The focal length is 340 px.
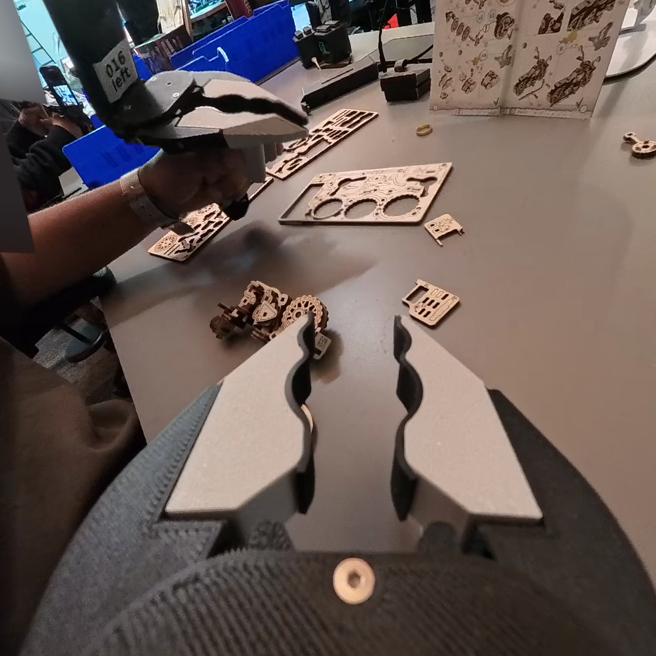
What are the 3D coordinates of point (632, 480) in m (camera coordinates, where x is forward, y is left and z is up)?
(0.124, -0.125, -0.063)

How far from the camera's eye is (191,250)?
0.41 meters

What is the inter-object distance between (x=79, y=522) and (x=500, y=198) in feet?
1.20

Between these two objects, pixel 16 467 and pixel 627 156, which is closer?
pixel 16 467

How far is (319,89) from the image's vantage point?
58.3 cm

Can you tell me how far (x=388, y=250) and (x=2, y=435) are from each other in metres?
0.29

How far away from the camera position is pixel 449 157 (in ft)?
1.11

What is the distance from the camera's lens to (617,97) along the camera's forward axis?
0.968 feet

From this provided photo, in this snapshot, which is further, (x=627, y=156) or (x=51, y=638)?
(x=627, y=156)

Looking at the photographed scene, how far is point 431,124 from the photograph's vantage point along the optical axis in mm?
401

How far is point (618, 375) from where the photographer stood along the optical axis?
0.15 meters

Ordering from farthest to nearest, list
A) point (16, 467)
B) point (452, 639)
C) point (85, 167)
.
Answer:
point (85, 167) > point (16, 467) > point (452, 639)

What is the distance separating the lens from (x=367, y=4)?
210.5 centimetres

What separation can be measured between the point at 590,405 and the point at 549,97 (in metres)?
0.31

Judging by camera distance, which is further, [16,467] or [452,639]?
[16,467]

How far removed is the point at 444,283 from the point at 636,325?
110 mm

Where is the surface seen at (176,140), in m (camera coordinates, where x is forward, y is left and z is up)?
(0.282, 0.114, 0.143)

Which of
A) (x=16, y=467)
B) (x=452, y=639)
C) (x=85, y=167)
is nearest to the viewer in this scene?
(x=452, y=639)

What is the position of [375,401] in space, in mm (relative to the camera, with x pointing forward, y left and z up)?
(195, -29, -44)

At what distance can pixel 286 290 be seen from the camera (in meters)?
0.30

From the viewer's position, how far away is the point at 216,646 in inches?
1.68

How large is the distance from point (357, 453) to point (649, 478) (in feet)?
0.42
